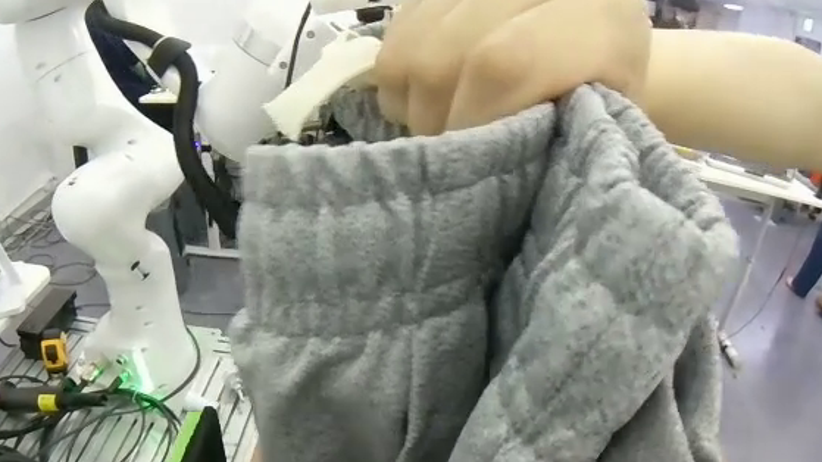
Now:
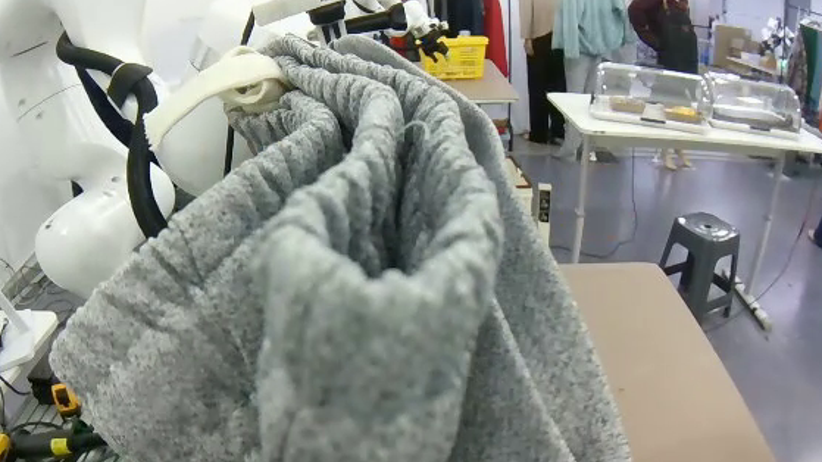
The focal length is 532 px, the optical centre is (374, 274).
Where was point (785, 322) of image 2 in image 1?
[754, 362]
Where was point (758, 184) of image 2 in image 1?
[744, 226]
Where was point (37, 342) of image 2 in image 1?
[28, 295]
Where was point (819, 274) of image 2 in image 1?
[792, 319]
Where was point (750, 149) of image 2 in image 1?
[742, 192]
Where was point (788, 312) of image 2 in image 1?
[758, 352]
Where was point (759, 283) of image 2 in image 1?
[733, 322]
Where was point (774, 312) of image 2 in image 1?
[744, 351]
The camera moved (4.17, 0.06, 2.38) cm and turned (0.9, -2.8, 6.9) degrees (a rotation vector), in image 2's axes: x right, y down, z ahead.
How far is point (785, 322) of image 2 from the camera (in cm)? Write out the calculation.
Same point in image 1: (754, 362)
Lens distortion: too large to triangulate
Depth ~ 194.9 cm
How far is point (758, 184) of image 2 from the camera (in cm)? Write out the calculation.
Same point in image 1: (744, 226)
Lens distortion: too large to triangulate
Depth ~ 336.8 cm
